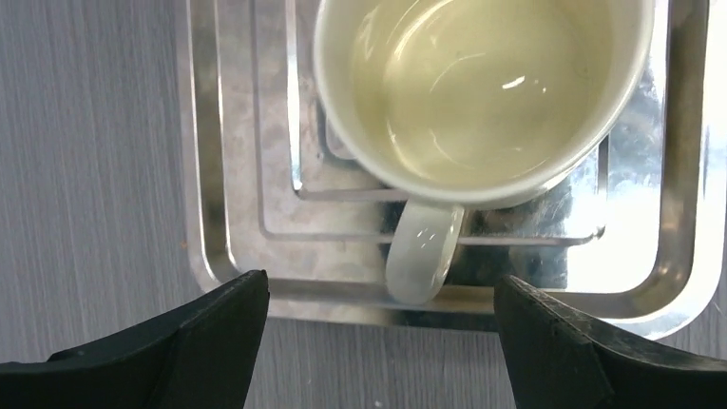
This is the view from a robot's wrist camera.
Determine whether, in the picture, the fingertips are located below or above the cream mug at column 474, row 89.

The fingertips appear below the cream mug at column 474, row 89 in the picture.

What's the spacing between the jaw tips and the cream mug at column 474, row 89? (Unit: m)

I'd put it at 0.102 m.

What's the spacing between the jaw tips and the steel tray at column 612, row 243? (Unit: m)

I'd put it at 0.110 m.

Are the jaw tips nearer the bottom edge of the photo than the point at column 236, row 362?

No.

